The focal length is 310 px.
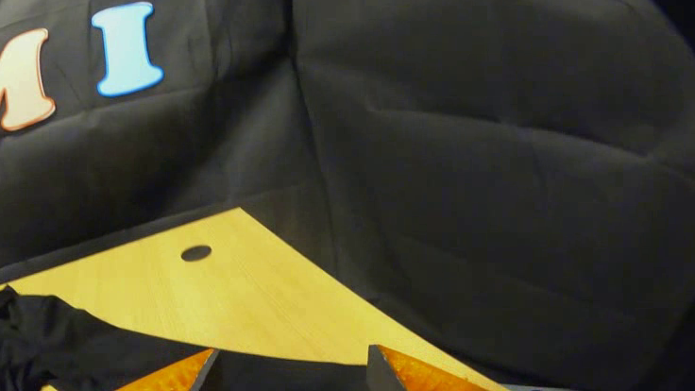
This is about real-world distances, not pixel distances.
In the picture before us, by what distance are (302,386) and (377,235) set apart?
634mm

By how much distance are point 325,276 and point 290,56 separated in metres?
0.748

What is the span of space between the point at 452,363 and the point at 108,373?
341 millimetres

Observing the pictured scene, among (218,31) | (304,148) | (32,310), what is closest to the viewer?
(32,310)

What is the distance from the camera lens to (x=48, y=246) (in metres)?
0.483

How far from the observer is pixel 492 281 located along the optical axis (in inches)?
23.68

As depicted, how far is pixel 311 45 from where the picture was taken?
0.783 m

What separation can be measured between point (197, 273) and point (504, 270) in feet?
1.897

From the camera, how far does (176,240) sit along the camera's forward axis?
49.6 cm

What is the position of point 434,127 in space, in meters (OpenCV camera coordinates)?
(0.185, -0.161, 0.621)

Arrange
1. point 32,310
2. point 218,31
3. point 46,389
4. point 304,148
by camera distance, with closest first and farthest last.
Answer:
point 46,389, point 32,310, point 218,31, point 304,148

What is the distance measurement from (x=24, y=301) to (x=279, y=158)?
0.762 m

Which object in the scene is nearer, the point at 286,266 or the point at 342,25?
the point at 286,266

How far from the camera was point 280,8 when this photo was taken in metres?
0.769

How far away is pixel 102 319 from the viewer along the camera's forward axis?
270 millimetres

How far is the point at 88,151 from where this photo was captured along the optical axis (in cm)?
53.2

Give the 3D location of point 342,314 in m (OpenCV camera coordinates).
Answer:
(-0.002, 0.143, 0.315)

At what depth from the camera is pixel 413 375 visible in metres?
0.106

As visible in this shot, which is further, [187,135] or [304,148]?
[304,148]

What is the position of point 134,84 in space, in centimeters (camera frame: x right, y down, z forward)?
(-47.8, -32.8, 57.5)

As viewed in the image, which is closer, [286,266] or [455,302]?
[286,266]

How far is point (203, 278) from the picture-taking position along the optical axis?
38.1cm

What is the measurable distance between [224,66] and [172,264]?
596mm
